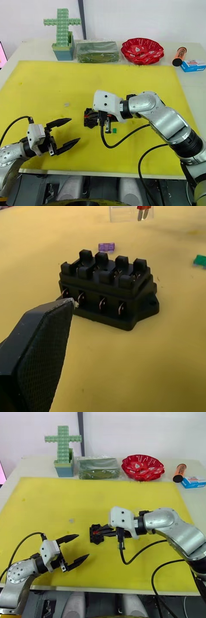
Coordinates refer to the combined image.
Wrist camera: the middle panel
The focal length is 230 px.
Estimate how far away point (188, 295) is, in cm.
18.6
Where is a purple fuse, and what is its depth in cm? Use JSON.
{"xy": [106, 247], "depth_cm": 26.5}
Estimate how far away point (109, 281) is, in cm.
15.8
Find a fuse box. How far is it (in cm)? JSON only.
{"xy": [108, 289], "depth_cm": 15.9}
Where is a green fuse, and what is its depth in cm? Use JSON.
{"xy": [203, 262], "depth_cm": 22.5}
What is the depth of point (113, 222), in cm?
34.3
